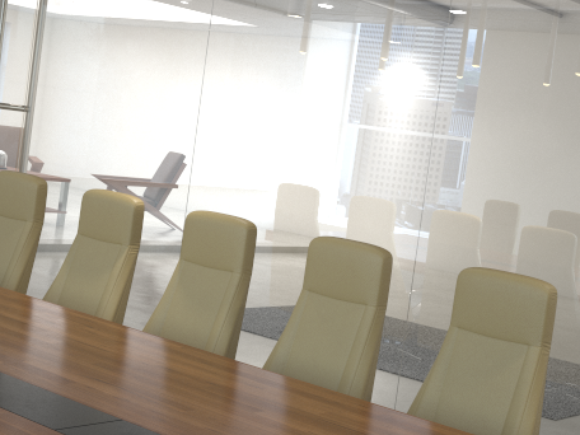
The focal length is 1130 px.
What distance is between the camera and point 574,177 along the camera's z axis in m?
6.16

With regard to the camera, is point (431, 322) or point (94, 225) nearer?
point (94, 225)

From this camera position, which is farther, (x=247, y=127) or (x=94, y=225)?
(x=247, y=127)

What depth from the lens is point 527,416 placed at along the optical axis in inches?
168

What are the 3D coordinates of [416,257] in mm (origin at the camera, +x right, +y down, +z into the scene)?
(769, 243, 6823)

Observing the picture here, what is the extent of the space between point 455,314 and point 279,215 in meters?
3.09

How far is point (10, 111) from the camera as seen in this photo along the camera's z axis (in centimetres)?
947

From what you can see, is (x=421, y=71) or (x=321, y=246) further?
(x=421, y=71)

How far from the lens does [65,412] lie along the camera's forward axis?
352 cm

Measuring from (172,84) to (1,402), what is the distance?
4.94 meters

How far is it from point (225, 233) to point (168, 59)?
3.17 meters

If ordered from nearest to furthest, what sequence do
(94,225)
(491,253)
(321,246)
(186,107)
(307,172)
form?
(321,246)
(94,225)
(491,253)
(307,172)
(186,107)

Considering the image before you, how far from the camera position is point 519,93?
6.40 metres

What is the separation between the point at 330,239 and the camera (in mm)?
5016

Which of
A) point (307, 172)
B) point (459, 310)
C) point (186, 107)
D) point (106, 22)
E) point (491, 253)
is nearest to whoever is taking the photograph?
point (459, 310)

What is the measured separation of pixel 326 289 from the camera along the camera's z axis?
5.00 metres

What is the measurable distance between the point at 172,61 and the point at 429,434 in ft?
16.4

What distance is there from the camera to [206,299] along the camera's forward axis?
5.42 metres

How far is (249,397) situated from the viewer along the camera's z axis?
4.01m

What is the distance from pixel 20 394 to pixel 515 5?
3934 mm

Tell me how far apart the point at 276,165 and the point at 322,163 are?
39cm

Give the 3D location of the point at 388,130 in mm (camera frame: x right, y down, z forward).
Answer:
(614, -542, 6983)

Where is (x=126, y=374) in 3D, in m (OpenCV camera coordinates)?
(-0.59, 0.57, 4.12)
